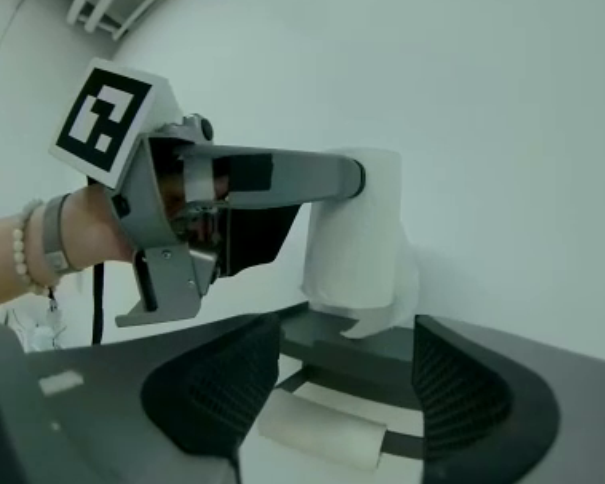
> With the roll located at column 356, row 232 as zero, what's the depth of the spot at column 414, row 40?
6.5 cm
> Estimate the distance between the camera and the spot at column 510, row 166.
17.0 cm
> Is the spot at column 500, row 182 at less than 8.9 cm from the camera?
Nope
> ok so the spot at column 454, row 154 and the spot at column 530, row 202, which one is further away from the camera in this shot
The spot at column 454, row 154
> How far off is the spot at column 433, row 249 from whoever took this picture?
20.9 cm
> At what distance from the camera does the spot at column 556, row 267 appear?
14.6 cm
